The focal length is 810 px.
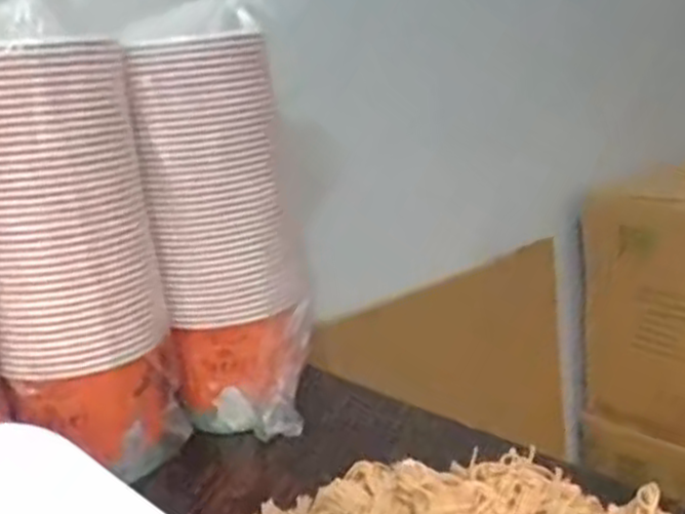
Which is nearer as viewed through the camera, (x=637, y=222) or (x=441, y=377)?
(x=637, y=222)

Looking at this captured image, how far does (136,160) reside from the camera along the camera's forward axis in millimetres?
770

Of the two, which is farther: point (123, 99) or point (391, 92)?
point (391, 92)

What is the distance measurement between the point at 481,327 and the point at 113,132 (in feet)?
3.500

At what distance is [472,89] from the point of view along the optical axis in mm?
1010

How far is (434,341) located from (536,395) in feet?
0.810

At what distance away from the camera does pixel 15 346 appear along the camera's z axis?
748 millimetres

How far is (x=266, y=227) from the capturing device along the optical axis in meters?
0.862

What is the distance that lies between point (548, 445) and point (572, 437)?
162 mm

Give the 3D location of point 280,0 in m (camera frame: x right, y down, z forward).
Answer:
(-0.065, -0.271, 0.855)

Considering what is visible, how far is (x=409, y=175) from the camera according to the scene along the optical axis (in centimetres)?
134.6

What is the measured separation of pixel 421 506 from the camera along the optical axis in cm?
65.5

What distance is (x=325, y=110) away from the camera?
3.923ft

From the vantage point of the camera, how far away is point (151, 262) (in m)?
0.797

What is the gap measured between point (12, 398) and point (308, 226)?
0.887 metres

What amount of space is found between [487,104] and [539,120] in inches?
3.41

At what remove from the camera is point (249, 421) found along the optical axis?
35.34 inches

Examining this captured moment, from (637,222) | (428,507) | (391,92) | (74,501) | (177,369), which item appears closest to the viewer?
(74,501)

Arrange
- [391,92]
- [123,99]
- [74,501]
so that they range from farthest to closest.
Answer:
[391,92]
[123,99]
[74,501]

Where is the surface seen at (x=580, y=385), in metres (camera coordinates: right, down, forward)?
(0.464, 0.249, 1.558)

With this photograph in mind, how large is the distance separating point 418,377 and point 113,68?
1233 millimetres

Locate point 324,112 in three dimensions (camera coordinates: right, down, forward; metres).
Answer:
(-0.027, -0.217, 1.210)
